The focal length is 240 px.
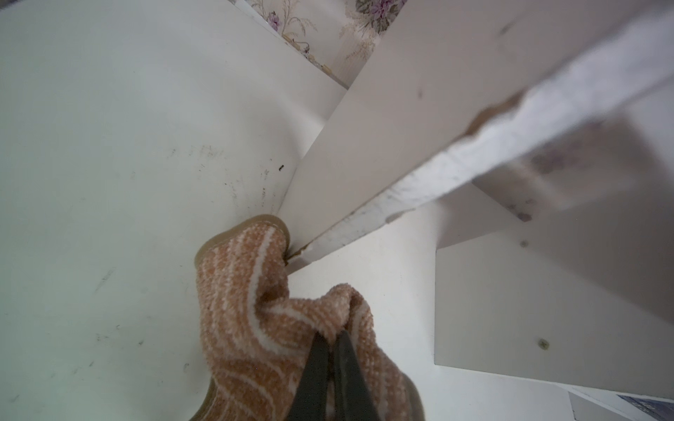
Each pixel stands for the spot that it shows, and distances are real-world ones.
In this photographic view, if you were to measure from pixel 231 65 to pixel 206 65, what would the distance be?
33 mm

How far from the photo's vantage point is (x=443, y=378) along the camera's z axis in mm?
292

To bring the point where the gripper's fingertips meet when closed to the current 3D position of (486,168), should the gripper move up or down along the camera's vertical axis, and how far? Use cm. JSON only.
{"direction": "up", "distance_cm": 5.9}

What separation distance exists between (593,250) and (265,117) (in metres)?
0.360

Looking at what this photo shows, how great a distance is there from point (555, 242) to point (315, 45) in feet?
1.394

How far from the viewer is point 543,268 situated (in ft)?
0.757

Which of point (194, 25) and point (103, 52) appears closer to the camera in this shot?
point (103, 52)

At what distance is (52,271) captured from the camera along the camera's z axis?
6.55 inches

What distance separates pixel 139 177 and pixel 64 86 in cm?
10.0

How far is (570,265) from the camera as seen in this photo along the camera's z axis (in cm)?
21.4

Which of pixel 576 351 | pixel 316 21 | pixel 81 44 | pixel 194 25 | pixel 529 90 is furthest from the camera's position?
pixel 316 21

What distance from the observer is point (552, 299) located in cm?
21.5

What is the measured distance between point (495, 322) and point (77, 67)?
1.554 feet

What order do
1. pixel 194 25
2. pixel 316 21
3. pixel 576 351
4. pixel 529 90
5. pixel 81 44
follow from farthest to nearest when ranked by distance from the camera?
pixel 316 21, pixel 194 25, pixel 81 44, pixel 576 351, pixel 529 90

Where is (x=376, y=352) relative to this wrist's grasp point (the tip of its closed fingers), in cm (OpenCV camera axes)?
(1.5, -0.2, -1.1)

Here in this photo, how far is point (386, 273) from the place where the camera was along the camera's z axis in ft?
1.007

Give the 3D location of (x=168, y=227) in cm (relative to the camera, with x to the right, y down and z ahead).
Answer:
(-14.6, 1.6, 21.0)

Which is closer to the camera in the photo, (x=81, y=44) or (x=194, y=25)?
(x=81, y=44)

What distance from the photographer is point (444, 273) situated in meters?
0.334

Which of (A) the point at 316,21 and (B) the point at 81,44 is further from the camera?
(A) the point at 316,21

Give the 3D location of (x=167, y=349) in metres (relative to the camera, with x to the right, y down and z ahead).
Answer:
(-0.127, 0.102, 0.181)

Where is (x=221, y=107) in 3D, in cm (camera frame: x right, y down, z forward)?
(-13.2, -11.1, 28.0)

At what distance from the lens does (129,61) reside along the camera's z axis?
0.809 feet

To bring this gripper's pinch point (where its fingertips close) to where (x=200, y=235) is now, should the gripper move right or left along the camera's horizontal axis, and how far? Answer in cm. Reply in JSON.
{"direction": "left", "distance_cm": 12.3}

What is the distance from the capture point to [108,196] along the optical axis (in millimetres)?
197

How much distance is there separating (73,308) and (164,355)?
0.223ft

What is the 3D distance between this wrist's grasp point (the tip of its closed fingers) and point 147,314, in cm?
17.0
